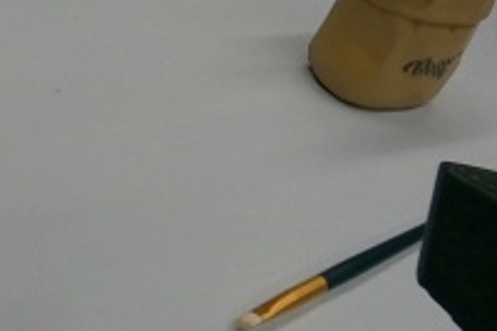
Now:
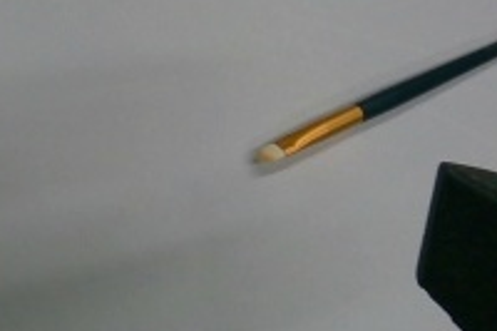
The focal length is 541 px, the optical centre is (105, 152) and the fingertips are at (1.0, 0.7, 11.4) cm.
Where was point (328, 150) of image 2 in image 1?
[303, 317]
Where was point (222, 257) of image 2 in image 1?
out of view
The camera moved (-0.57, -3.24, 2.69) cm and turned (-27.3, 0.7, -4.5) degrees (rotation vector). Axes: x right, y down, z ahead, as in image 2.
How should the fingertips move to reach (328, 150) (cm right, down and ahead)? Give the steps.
Match in image 1: (303, 317)
Lens distortion: small
Without the rotation = (303, 317) rotated by (27.3, -0.7, 4.5) degrees = (286, 68)
Disparity in y = 68 - 150 = -82 px
Pixels from centre = 68 - 152 = -84 px
Depth = (focal length * move down - pixels from centre * move ahead) / disparity = (541 * (-3.24) - (-84) * 2.69) / (-82) = (-1752.84 - (-225.96)) / (-82) = -1526.88 / (-82) = 18.6 cm
Right of the camera = (x - centre x) * depth / focal length = (328 - 105) * 18.6 / 541 = 7.7 cm
Down from the camera = (y - centre y) * depth / focal length = (150 - 152) * 18.6 / 541 = -0.1 cm
Offset = (right, down, depth) - fingertips = (7.7, -0.1, 18.6) - (1.0, 0.7, 11.4) = (6.7, -0.8, 7.2) cm
Between the fingers? no
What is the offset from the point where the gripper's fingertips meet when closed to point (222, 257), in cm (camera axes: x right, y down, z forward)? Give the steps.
Match in image 1: out of view, so can't triangulate
Depth ≈ 16.2 cm
Right of the camera = (x - centre x) * depth / focal length = (222 - 105) * 16.2 / 541 = 3.5 cm
Down from the camera = (y - centre y) * depth / focal length = (257 - 152) * 16.2 / 541 = 3.1 cm
Offset = (right, down, depth) - fingertips = (3.5, 3.1, 16.2) - (1.0, 0.7, 11.4) = (2.5, 2.4, 4.8) cm
Between the fingers? no
